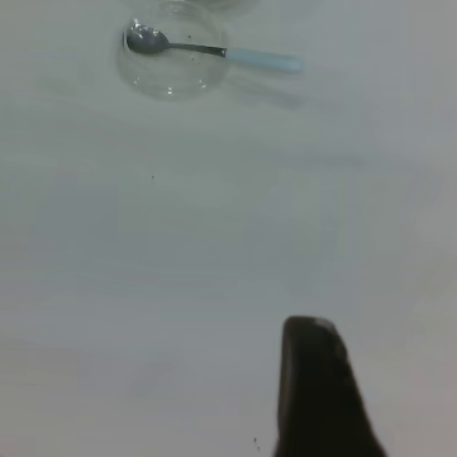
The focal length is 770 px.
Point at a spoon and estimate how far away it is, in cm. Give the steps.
Location: (146, 39)
Endpoints: (125, 33), (288, 72)
Size in pixels = √((288 − 125)² + (72 − 33)²) = 168 px
True size ≈ 12.7 cm
Depth = focal length × true size / size in pixels = 770 × 12.7 / 168 = 58.2 cm
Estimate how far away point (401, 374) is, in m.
0.459
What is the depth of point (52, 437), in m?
0.446
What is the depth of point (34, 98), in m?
0.568
